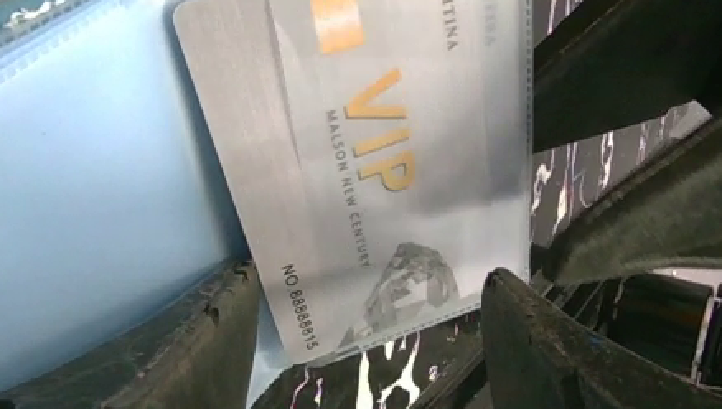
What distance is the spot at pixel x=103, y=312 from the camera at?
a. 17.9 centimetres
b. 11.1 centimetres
b
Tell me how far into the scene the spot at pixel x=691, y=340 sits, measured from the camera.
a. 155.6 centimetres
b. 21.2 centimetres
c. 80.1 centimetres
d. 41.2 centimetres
d
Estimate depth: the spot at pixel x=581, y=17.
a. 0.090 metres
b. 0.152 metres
b
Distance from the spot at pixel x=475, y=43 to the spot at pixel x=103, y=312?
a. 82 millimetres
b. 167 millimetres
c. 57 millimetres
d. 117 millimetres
a
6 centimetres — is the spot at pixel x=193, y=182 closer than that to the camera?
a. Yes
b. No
b
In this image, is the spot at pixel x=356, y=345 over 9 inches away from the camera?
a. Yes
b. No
b
